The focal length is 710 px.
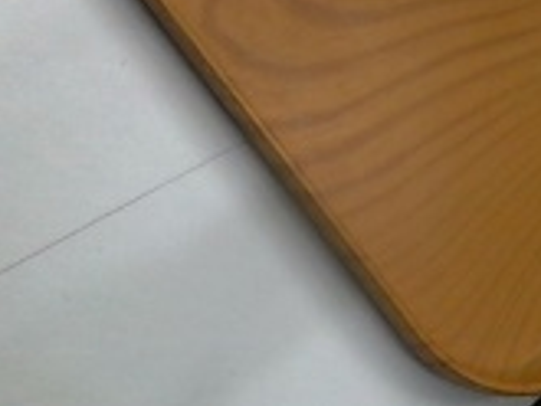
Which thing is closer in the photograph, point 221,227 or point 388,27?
point 221,227

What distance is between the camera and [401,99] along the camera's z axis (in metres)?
0.226

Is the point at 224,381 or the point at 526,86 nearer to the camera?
the point at 224,381

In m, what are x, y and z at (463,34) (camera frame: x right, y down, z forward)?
(0.065, -0.056, 0.246)

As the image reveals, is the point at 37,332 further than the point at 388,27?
No

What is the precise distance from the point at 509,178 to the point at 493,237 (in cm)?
2.3

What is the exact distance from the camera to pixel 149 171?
0.195m

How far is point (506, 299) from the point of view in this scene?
20.2 cm

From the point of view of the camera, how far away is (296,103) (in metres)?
0.214

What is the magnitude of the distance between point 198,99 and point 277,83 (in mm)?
24

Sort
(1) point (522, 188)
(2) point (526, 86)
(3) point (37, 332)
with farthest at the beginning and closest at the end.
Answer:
(2) point (526, 86) > (1) point (522, 188) > (3) point (37, 332)

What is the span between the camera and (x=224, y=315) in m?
0.181

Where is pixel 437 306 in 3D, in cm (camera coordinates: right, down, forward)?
(4.6, 2.9, 19.5)

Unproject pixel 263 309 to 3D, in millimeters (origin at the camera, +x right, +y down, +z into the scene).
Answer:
(-2, 28, 185)

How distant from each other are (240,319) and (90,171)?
56 mm

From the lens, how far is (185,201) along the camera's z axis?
0.635 feet

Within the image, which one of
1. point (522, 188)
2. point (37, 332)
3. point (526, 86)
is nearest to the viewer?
point (37, 332)

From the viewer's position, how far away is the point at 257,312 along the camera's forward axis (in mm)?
183

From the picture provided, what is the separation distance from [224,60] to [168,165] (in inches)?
1.52

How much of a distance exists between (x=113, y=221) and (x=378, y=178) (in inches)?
3.04

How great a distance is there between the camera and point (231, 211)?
19.6cm

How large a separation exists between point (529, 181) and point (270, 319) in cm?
9.8

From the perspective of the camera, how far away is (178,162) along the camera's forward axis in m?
0.199
